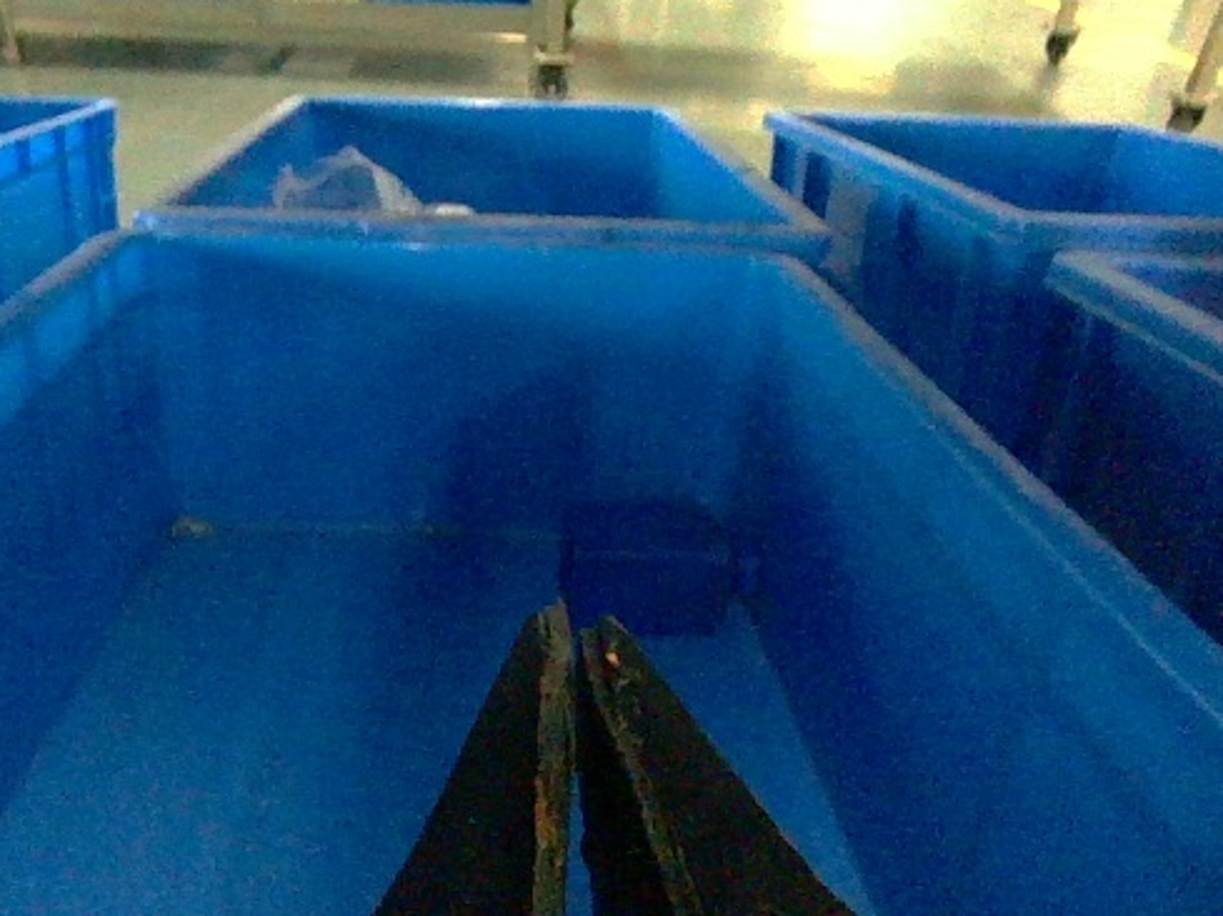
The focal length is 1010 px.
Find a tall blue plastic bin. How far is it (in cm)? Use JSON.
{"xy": [691, 191], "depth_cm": 76.1}
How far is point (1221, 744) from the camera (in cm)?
18.2
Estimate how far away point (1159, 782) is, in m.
0.20
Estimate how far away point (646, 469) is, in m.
0.51
